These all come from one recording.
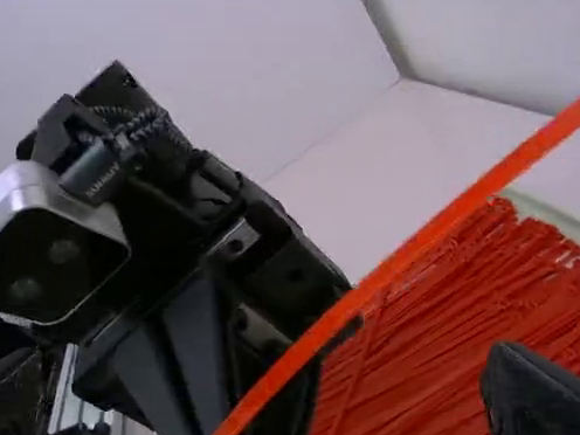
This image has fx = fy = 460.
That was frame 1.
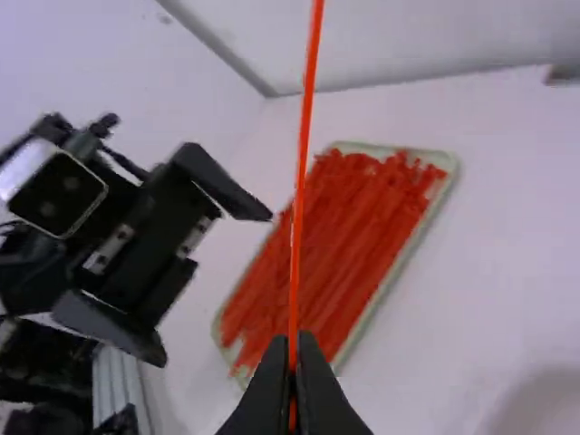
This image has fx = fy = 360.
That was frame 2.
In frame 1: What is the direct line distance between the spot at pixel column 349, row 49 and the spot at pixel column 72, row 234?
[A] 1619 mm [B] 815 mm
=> [B]
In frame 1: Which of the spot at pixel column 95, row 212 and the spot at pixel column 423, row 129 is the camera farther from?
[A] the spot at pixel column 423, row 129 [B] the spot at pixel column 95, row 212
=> [A]
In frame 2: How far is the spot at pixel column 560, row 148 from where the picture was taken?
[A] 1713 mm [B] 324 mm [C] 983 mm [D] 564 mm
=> [B]
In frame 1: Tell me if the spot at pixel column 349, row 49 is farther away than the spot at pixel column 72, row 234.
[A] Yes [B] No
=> [A]
